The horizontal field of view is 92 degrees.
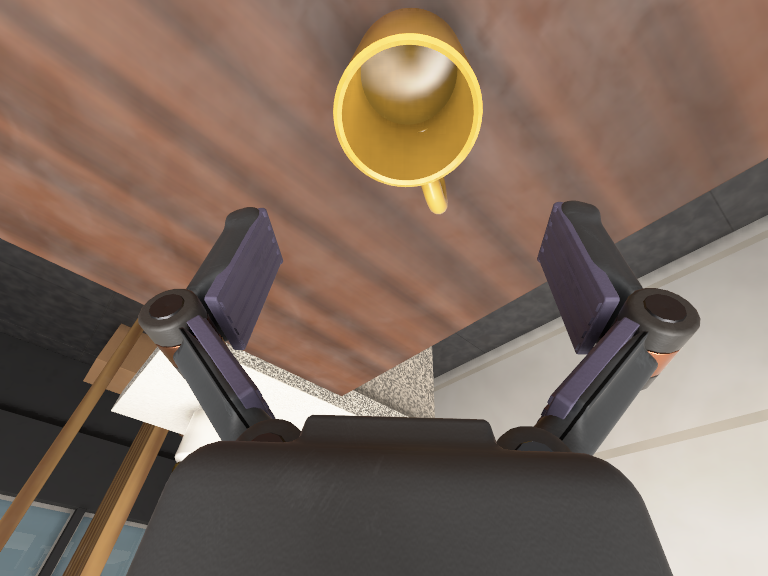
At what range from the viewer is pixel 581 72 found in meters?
0.224

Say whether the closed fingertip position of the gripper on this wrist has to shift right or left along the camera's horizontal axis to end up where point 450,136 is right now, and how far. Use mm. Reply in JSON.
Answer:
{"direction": "right", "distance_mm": 29}

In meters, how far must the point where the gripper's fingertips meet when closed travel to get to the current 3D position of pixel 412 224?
0.178

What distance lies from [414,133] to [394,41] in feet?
0.276

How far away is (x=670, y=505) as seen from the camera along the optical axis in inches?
39.28

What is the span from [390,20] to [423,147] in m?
0.064

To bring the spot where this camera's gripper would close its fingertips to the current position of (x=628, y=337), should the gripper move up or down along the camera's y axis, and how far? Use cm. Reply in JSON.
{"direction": "down", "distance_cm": 3.1}

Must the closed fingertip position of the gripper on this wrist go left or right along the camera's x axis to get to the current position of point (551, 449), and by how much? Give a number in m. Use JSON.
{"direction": "right", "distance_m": 0.022}

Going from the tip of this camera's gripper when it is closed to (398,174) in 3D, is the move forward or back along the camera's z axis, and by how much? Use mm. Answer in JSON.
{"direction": "forward", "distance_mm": 68}

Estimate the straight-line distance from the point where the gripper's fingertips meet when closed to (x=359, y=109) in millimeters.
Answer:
119

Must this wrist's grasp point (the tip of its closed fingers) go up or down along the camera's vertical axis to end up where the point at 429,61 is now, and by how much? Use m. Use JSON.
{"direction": "up", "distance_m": 0.113}

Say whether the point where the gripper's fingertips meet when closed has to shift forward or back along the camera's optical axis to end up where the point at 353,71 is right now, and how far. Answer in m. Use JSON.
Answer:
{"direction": "forward", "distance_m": 0.028}

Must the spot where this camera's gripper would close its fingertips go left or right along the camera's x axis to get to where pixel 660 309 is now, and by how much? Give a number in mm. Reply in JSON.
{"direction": "right", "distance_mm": 56}

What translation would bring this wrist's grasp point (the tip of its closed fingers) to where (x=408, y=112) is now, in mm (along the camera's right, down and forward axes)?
(8, -93, 105)

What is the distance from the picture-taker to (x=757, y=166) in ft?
3.494

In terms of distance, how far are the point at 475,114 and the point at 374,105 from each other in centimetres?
9.0

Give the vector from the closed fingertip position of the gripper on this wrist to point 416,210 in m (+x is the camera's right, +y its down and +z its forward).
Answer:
(0.018, -0.042, 0.165)

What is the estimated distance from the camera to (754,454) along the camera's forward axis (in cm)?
92.7

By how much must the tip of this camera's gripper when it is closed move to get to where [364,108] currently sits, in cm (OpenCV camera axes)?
(-2.0, -8.9, 9.1)

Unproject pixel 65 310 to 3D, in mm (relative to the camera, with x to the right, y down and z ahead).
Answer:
(-1483, 105, 1733)
